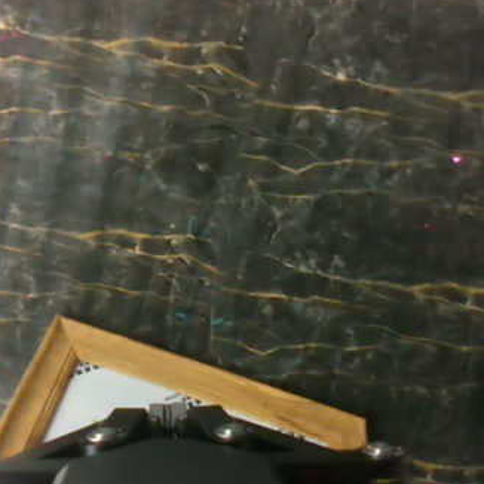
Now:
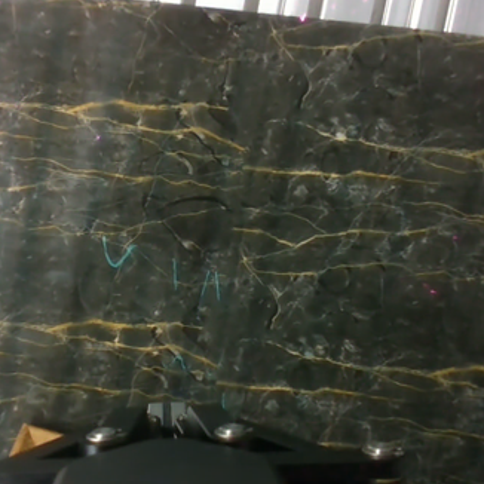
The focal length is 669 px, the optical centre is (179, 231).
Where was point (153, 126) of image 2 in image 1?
[177, 62]
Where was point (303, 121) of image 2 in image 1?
[309, 61]
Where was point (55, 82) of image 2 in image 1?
[94, 19]
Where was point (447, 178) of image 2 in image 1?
[433, 117]
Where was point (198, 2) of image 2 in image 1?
out of view
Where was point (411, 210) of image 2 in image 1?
[400, 143]
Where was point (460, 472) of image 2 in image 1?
[431, 376]
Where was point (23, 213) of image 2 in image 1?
[61, 133]
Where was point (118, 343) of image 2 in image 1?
[138, 251]
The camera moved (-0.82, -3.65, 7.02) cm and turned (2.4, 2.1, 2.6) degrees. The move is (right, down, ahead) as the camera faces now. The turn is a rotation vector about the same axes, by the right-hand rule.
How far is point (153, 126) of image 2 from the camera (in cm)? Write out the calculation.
Match in image 1: (177, 62)
Lens distortion: small
With the camera's turn undone = (177, 62) rotated by (-2.4, -2.1, -2.6) degrees = (146, 92)
Disparity in y = 92 - 126 = -34 px
Pixels from centre = 92 - 231 = -139 px
Depth = (focal length × move down - pixels from centre × move ahead) / disparity = (669 × (-3.65) - (-139) × 7.02) / (-34) = (-2441.85 - (-975.78)) / (-34) = -1466.07 / (-34) = 43.1 cm
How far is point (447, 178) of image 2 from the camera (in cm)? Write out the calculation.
Match in image 1: (433, 117)
Lens distortion: small
With the camera's turn undone = (433, 117) rotated by (-2.4, -2.1, -2.6) degrees = (399, 136)
Disparity in x = 399 - 447 = -48 px
Pixels from centre = 399 - 179 = 220 px
Depth = (focal length × move right - pixels from centre × move ahead) / disparity = (669 × (-0.82) - 220 × 7.02) / (-48) = (-548.58 - 1544.4) / (-48) = -2092.98 / (-48) = 43.6 cm
